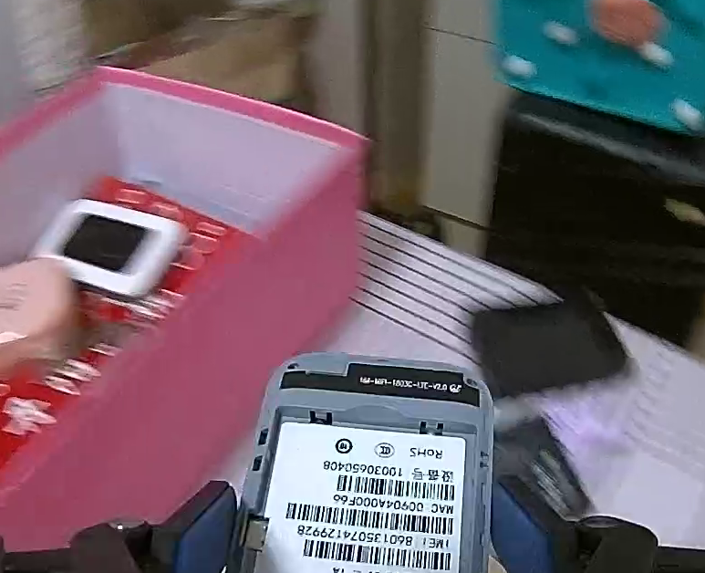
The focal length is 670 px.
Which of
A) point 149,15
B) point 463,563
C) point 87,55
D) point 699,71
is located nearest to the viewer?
point 463,563

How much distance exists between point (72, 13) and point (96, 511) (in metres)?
0.993

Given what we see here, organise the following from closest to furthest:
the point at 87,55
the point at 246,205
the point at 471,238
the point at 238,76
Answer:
the point at 246,205
the point at 87,55
the point at 238,76
the point at 471,238

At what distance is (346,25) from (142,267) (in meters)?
1.076

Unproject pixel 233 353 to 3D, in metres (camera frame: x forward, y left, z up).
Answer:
(0.313, 0.056, -0.031)

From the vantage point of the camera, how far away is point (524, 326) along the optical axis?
390 millimetres

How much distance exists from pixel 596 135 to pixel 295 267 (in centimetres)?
62.1

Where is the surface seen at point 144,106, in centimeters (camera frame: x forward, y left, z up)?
(42.4, 13.7, 12.1)

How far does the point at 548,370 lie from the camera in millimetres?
368

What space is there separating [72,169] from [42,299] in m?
0.109

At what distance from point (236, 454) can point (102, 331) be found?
11.3 centimetres

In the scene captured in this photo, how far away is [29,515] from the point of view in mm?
217

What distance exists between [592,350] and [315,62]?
3.975 feet

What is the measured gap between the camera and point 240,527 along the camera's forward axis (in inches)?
5.40

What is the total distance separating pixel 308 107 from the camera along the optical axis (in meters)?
1.513

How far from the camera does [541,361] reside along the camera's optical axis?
37.3cm

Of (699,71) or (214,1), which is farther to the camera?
(214,1)

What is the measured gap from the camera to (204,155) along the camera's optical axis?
1.370 ft

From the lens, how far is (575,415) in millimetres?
356

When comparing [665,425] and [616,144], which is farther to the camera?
[616,144]

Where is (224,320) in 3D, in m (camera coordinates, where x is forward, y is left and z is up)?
(0.296, 0.056, -0.015)

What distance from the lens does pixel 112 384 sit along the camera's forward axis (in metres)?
0.241

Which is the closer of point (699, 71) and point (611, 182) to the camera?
point (699, 71)
